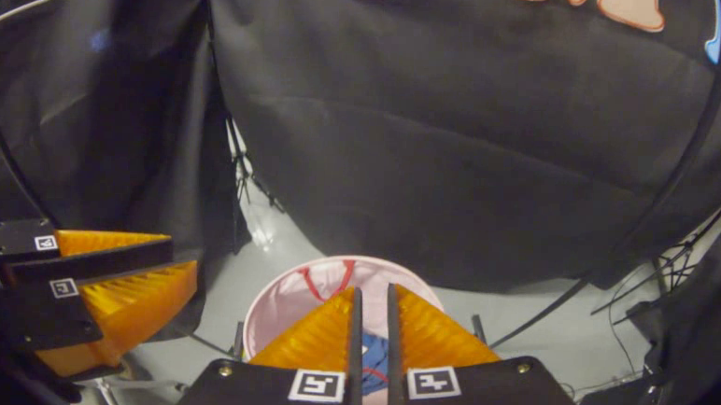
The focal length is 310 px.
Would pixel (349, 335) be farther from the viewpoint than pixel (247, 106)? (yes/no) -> no
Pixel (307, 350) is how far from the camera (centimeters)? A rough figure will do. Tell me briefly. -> I'd say 9 centimeters.
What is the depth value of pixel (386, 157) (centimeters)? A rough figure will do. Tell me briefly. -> The camera is 66 centimeters from pixel (386, 157).
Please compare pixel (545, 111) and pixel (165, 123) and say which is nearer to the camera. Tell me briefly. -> Going with pixel (545, 111).
